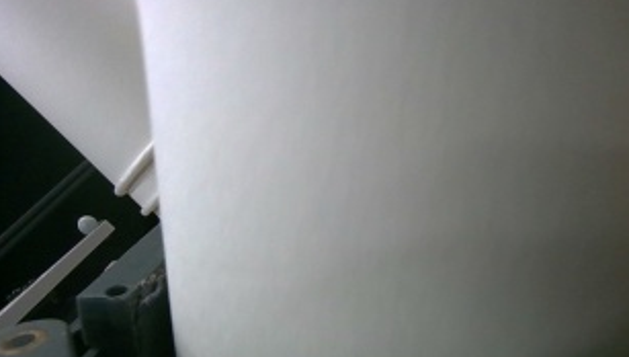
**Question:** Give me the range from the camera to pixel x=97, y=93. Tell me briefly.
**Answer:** It's roughly 18.7 centimeters from the lens.

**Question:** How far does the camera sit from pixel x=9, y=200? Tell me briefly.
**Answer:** About 115.3 centimeters.

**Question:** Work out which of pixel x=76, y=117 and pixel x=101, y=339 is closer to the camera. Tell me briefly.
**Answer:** That's pixel x=101, y=339.

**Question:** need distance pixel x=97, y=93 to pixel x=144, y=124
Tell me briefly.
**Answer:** Estimated: 2.2 centimeters.

